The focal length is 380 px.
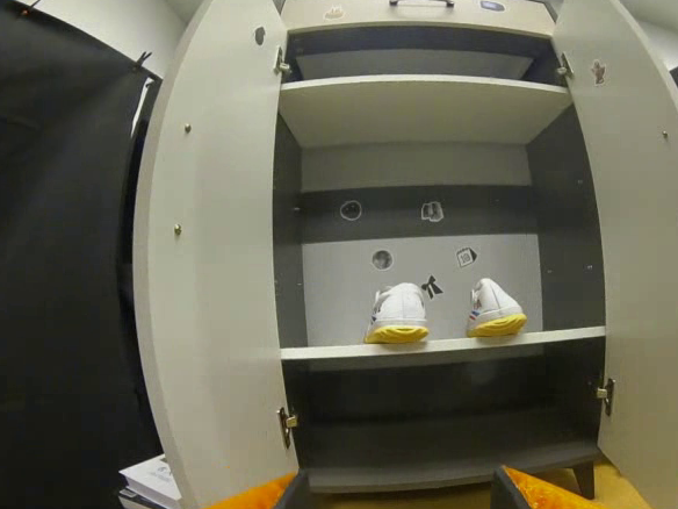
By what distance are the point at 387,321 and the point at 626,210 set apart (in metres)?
0.333

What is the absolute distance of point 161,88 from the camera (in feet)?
0.812

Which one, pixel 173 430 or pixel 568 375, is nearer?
pixel 173 430

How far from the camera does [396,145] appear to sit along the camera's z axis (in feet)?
2.413

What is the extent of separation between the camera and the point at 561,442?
1.302 ft

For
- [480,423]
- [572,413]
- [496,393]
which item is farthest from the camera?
[496,393]

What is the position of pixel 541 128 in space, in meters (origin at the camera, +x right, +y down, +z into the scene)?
(0.365, -0.293, 0.598)

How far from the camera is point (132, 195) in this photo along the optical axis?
92.0cm

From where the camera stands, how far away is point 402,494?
48.2cm

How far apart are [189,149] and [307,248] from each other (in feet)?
1.548

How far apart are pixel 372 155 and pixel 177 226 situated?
550mm

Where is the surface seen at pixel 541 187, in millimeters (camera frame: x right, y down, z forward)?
(377, -160, 628)

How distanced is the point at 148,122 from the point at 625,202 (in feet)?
3.959

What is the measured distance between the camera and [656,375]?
0.266m

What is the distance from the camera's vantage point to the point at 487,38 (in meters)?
0.535

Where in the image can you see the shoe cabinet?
[416, 8]

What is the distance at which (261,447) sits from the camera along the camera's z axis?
0.340 m

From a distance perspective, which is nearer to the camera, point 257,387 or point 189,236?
point 189,236
